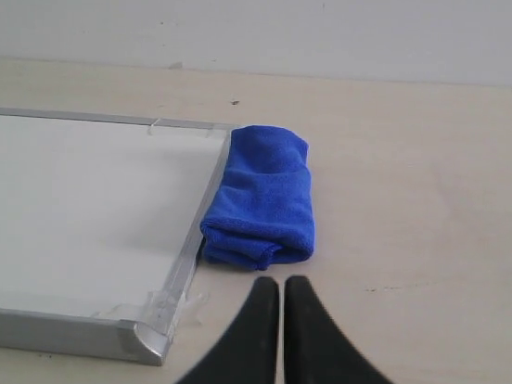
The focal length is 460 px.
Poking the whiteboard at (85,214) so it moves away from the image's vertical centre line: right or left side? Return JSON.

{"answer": "right"}

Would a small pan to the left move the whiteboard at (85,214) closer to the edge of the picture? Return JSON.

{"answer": "no"}

